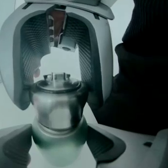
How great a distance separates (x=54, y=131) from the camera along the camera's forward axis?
5.9cm

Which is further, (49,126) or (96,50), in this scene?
(96,50)

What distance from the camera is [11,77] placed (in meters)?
0.05

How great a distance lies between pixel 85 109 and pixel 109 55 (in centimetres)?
20.2

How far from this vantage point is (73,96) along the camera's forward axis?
0.183ft

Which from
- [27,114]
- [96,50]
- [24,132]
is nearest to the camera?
[24,132]

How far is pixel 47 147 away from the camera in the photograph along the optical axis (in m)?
0.06

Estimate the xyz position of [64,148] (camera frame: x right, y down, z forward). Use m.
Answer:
(-0.017, 0.071, 0.062)

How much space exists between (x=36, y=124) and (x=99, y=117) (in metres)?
0.18

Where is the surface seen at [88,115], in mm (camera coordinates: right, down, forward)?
(17, 99, 227)

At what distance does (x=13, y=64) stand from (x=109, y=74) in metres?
0.10

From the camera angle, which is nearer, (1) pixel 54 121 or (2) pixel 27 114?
(1) pixel 54 121

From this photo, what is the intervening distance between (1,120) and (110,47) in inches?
13.56

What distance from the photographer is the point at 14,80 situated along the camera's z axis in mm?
50

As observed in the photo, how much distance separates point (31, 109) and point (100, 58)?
0.28 meters

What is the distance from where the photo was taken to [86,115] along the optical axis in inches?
8.90

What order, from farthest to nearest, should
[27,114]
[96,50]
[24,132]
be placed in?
[27,114] → [96,50] → [24,132]

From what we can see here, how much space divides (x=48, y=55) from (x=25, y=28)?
32.69 inches

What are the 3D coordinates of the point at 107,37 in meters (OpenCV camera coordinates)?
(0.034, -0.059, 0.091)

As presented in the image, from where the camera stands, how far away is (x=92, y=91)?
9.1 cm

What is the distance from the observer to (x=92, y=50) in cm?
8.6

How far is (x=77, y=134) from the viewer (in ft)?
0.23

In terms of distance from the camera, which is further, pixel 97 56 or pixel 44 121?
pixel 97 56
